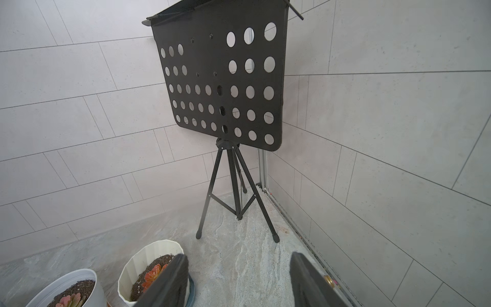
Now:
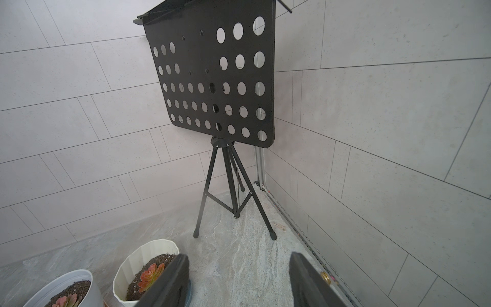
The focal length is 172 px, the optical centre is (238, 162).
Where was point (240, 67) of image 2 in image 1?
[249, 71]
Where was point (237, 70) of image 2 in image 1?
[247, 74]
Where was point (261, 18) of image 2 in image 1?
[273, 23]
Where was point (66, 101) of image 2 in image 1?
[72, 100]
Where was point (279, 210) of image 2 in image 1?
[281, 212]
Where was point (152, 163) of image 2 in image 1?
[155, 163]
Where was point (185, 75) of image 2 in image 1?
[192, 77]
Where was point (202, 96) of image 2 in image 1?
[209, 98]
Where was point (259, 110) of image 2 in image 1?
[267, 114]
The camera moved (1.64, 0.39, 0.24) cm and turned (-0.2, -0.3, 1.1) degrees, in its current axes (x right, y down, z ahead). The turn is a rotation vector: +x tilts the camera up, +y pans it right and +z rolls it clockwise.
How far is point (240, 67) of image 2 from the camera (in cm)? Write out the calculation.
Same point in image 1: (249, 71)
Lens distortion: small, but non-square pixels can throw off triangulation
Depth ≈ 33.4 cm
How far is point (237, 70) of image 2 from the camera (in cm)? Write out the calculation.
Same point in image 1: (247, 74)
Lens distortion: small, but non-square pixels can throw off triangulation
Depth ≈ 33.3 cm
